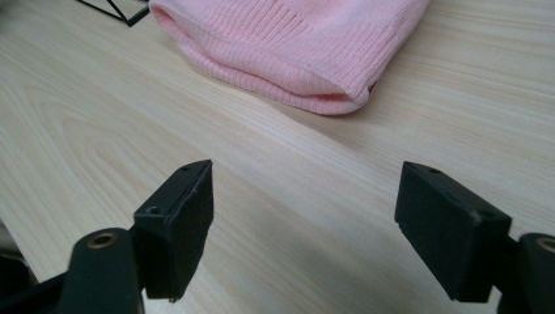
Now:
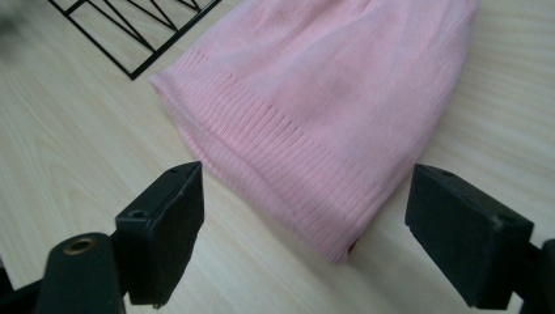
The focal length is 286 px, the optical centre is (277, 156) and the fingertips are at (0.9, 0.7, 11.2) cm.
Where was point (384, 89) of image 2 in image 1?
out of view
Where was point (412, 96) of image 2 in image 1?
out of view
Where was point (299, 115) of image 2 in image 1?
[303, 8]
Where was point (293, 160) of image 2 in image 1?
[302, 42]
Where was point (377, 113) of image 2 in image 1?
out of view
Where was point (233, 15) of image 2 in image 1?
out of view
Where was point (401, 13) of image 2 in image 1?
out of view
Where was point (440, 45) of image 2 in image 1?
out of view
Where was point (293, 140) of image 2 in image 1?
[300, 30]
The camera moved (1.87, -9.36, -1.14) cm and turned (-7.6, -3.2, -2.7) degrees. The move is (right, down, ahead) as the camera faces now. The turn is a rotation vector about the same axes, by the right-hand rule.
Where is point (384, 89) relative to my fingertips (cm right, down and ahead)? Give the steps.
Match in image 1: out of view, so can't triangulate
Depth: about 17.3 cm
Right of the camera = (x - centre x) * depth / focal length = (384 - 277) * 17.3 / 286 = 6.5 cm
Down from the camera = (y - centre y) * depth / focal length = (89 - 156) * 17.3 / 286 = -4.1 cm
From the fingertips = (right, down, depth) - fingertips = (6.5, -4.1, 17.3) - (0.9, 0.7, 11.2) = (5.6, -4.8, 6.1) cm
Between the fingers? no
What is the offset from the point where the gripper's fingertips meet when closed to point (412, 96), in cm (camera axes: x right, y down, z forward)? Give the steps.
Match in image 1: out of view, so can't triangulate
Depth: about 16.5 cm
Right of the camera = (x - centre x) * depth / focal length = (412 - 277) * 16.5 / 286 = 7.8 cm
Down from the camera = (y - centre y) * depth / focal length = (96 - 156) * 16.5 / 286 = -3.5 cm
From the fingertips = (right, down, depth) - fingertips = (7.8, -3.5, 16.5) - (0.9, 0.7, 11.2) = (6.9, -4.2, 5.3) cm
Between the fingers? no
